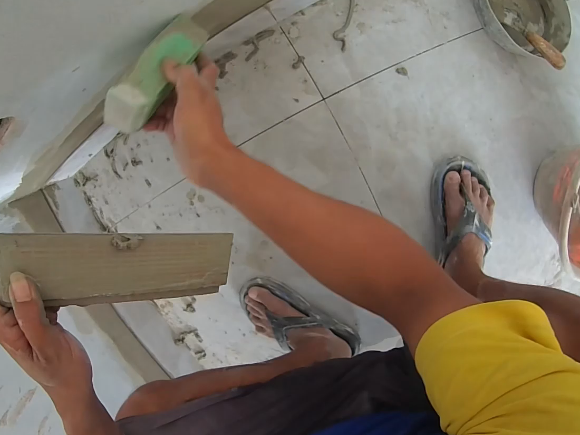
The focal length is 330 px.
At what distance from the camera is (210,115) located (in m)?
0.26

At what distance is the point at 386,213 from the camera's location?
0.55 meters

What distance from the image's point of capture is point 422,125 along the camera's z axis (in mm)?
490

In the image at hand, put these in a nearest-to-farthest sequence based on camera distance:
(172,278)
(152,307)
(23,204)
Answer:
(172,278) < (23,204) < (152,307)

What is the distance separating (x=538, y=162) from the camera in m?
0.48

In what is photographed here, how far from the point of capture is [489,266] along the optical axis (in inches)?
22.32

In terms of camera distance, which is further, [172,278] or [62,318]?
[62,318]

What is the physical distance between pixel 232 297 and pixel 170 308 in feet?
0.54

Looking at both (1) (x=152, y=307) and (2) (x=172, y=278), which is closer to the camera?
(2) (x=172, y=278)

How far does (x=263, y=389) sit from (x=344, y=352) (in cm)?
26.4

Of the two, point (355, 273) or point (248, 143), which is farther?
point (248, 143)

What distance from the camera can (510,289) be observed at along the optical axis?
1.070 feet

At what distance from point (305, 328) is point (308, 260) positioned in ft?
0.98

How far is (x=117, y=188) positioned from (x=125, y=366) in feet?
1.20

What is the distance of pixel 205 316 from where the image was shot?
674 mm

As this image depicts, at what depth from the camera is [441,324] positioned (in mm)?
221

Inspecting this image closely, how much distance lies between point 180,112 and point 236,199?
0.307 feet

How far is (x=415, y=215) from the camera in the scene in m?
0.54

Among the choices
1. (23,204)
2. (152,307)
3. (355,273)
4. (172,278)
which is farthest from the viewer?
(152,307)

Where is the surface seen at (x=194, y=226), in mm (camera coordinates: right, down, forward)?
(-183, 16, 602)

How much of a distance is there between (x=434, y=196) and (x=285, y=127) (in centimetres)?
27.6

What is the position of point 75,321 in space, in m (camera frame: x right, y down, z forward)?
(-0.391, 0.192, 0.480)

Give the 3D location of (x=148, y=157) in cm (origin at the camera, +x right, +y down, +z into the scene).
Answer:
(-26.7, -11.6, 56.9)
